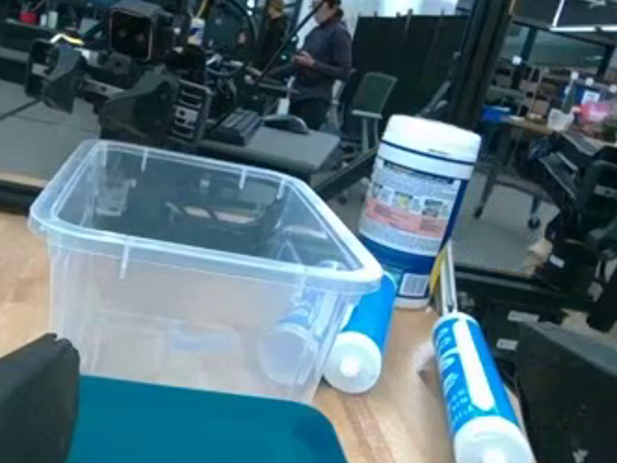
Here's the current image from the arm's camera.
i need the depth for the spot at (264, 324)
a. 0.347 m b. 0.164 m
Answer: a
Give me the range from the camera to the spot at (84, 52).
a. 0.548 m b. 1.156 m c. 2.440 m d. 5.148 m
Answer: a
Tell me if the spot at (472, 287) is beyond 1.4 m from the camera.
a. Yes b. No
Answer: b
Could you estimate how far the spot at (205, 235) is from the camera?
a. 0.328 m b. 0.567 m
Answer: b
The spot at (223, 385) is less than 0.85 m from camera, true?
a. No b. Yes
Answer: b
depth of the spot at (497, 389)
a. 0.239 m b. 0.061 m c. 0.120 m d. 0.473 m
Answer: d
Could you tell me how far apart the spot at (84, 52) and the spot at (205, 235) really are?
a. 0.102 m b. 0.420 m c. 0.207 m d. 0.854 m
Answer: c
